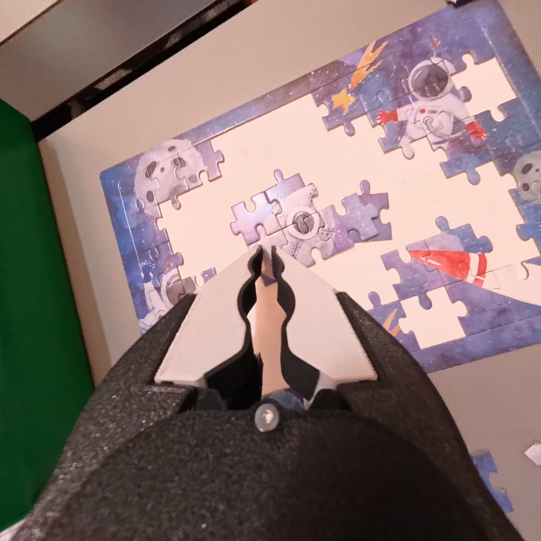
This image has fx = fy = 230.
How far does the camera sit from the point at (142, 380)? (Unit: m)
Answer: 0.063 meters
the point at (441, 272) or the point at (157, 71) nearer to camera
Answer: the point at (441, 272)
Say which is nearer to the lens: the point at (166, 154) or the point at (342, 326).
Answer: the point at (342, 326)
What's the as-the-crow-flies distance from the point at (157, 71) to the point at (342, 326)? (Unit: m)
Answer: 0.240 meters
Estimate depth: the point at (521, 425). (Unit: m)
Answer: 0.128 meters
